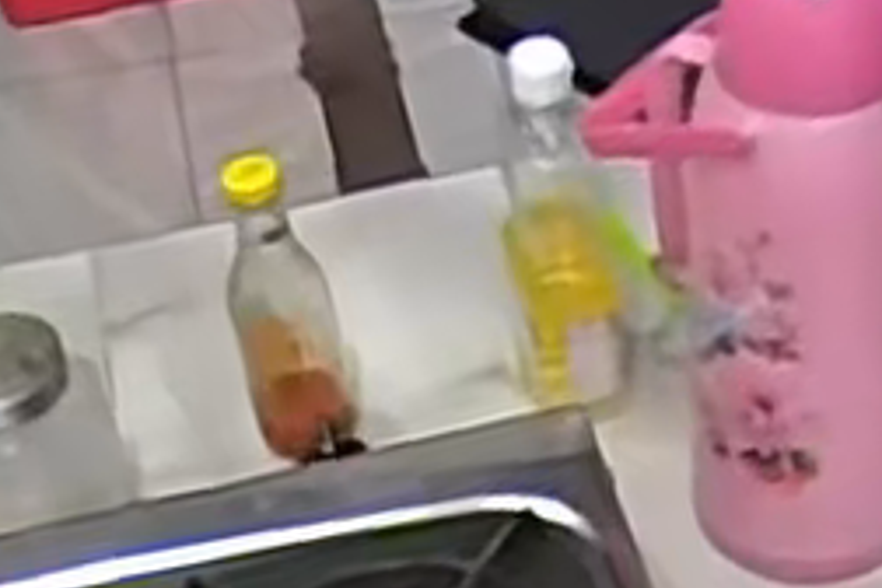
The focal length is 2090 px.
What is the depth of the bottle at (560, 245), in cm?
124.1
